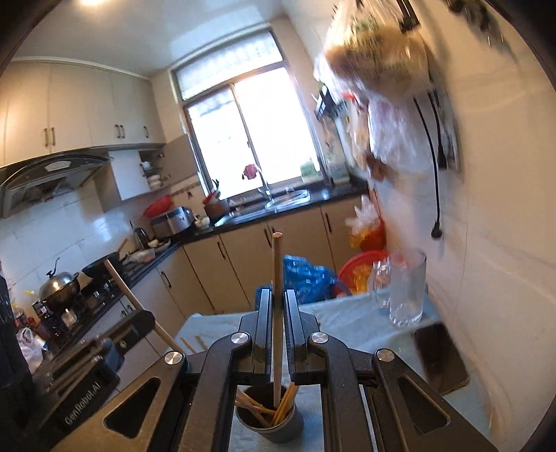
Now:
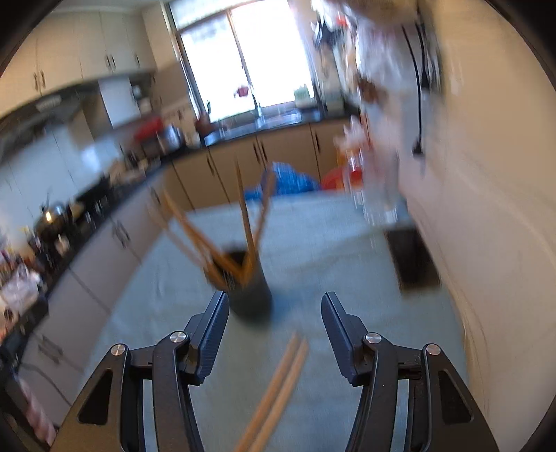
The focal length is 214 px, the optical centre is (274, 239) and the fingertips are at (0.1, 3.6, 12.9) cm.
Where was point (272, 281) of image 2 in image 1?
[302, 402]
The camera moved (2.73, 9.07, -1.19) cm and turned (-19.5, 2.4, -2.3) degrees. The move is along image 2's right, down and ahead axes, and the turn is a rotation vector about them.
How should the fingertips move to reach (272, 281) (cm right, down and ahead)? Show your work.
In image 1: (302, 402)
Lens distortion: too large to triangulate
Depth by eye ≈ 38.4 cm
Right of the camera = (x − centre x) × depth / focal length = (272 − 274) × 38.4 / 214 = -0.4 cm
Down from the camera = (y − centre y) × depth / focal length = (281 − 239) × 38.4 / 214 = 7.5 cm
From the fingertips = (right, down, depth) − fingertips = (-0.4, 7.5, 38.4) − (0.1, 3.6, 12.9) = (-0.5, 3.9, 25.5) cm
Between the fingers? no
